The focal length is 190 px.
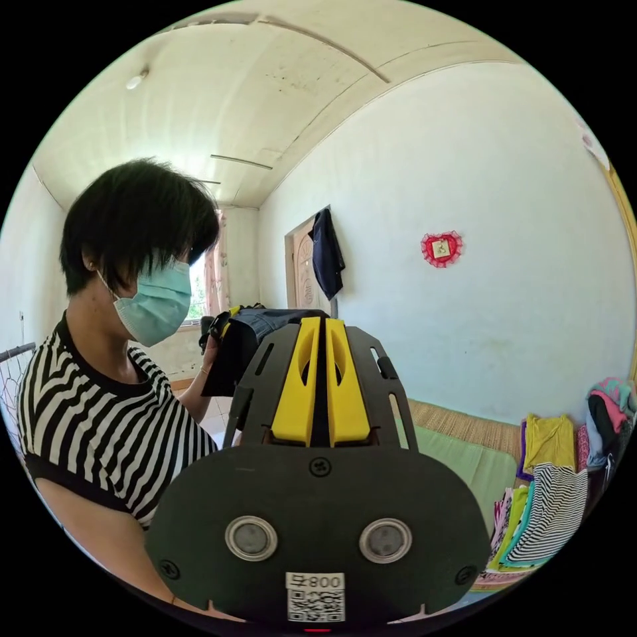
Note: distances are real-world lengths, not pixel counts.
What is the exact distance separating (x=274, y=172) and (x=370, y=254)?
108.04 inches

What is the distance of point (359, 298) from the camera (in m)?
2.003

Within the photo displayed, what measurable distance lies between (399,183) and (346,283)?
1213 mm

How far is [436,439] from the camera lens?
1.059 m

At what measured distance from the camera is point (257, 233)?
4273mm

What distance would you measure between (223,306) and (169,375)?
1.959 m

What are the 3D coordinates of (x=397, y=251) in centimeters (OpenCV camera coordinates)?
(69.4, -67.2, 154.4)

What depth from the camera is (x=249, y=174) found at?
105.84 inches

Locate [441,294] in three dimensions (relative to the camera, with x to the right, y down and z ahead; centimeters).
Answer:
(96.1, -24.7, 130.6)

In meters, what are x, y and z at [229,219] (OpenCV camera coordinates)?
(-2.251, -2.613, 3.848)

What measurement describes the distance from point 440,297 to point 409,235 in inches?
23.31

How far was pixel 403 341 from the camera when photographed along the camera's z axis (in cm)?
165.5

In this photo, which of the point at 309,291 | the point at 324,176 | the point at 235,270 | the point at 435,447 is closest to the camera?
the point at 435,447

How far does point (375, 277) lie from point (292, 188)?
7.953ft

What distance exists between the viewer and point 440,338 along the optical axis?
4.493 ft

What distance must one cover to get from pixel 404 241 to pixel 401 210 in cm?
29.1

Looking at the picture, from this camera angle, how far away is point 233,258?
3962 mm

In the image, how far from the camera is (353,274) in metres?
2.014

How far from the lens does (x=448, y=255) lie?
46.71 inches

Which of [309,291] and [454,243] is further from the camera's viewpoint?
[309,291]

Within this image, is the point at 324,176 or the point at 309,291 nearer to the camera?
the point at 324,176

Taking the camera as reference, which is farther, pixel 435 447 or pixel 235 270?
pixel 235 270

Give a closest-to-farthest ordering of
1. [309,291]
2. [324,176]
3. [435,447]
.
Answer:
[435,447], [324,176], [309,291]
